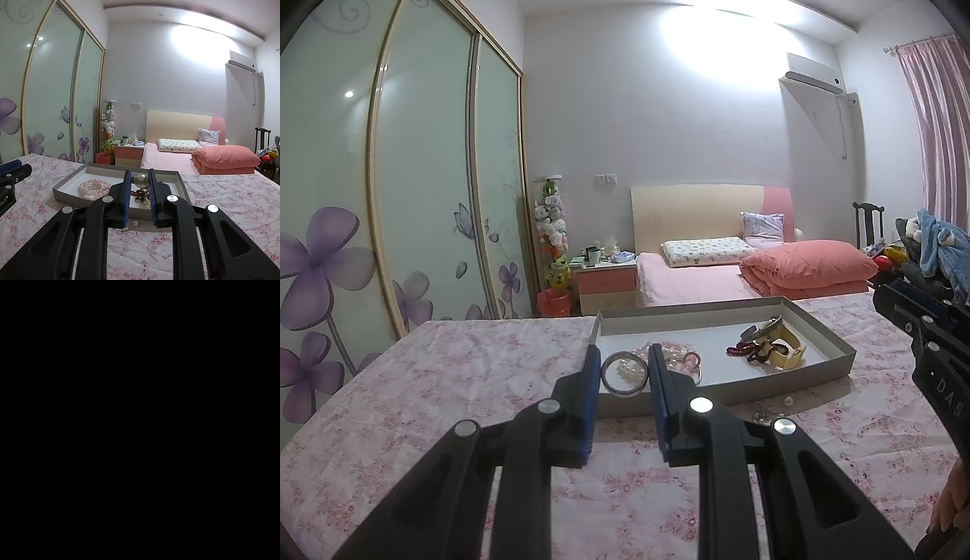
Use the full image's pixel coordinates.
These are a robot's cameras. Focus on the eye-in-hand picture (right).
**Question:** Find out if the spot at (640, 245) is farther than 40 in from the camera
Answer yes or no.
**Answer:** Yes.

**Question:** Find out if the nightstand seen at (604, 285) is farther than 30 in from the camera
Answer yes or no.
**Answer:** Yes.

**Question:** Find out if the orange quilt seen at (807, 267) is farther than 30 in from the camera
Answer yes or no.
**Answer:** Yes.

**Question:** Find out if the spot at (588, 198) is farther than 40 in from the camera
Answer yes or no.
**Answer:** Yes.

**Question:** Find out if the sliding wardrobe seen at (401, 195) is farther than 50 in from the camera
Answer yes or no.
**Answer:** No.

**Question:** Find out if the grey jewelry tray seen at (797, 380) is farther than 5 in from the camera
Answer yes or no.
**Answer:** Yes.

